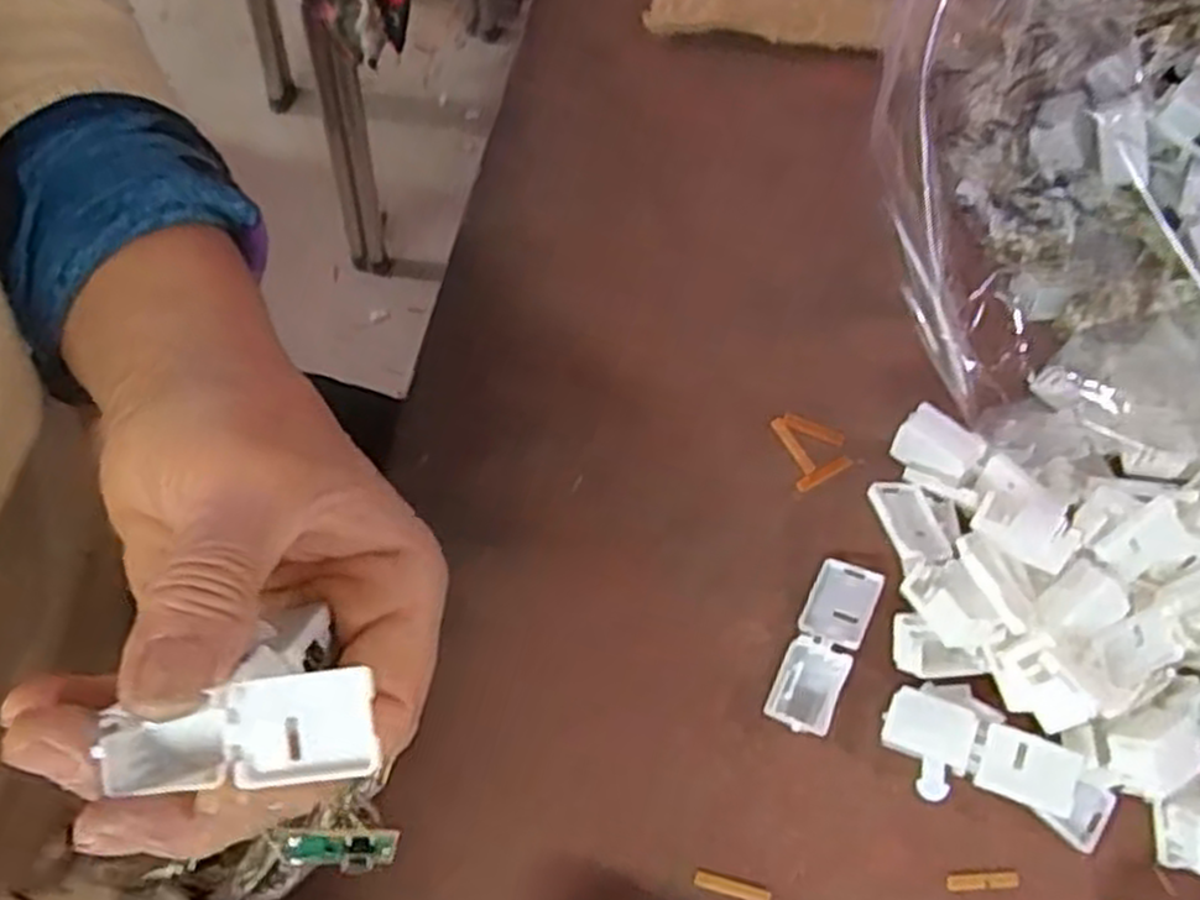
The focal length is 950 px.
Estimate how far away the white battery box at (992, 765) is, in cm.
28.2
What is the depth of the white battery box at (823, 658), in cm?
29.6
